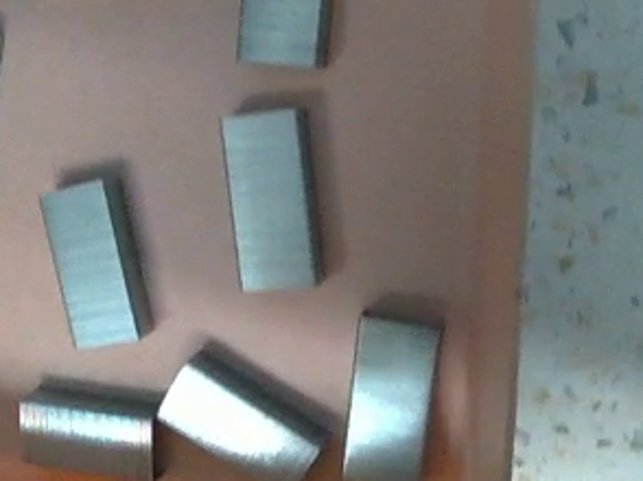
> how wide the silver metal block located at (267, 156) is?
1.3 cm.
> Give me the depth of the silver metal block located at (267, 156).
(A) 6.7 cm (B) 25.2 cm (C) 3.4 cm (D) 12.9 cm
(D) 12.9 cm
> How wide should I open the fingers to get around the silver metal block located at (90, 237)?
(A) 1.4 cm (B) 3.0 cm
(A) 1.4 cm
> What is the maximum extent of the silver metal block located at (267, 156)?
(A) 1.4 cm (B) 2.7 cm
(B) 2.7 cm
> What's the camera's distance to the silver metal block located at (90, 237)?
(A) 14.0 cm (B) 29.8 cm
(A) 14.0 cm
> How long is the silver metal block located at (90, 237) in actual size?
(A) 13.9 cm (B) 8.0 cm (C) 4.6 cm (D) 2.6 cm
(D) 2.6 cm
